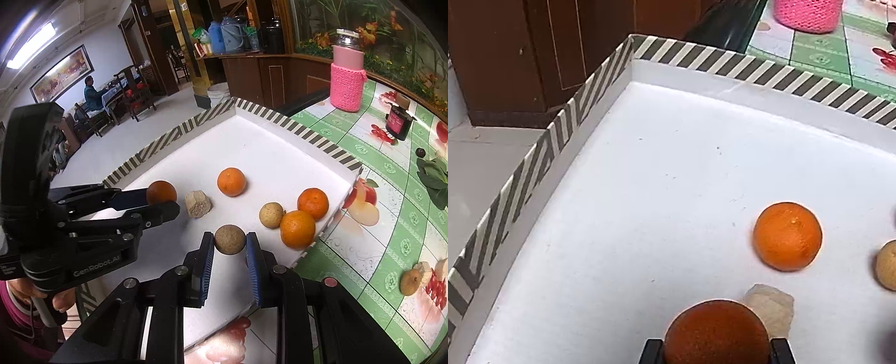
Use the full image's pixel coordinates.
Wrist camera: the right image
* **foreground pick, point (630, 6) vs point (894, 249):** point (894, 249)
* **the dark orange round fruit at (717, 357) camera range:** 9.6 centimetres
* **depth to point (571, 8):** 124.7 centimetres
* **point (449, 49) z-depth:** 130.3 centimetres
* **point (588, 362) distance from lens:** 13.4 centimetres
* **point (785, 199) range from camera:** 19.9 centimetres
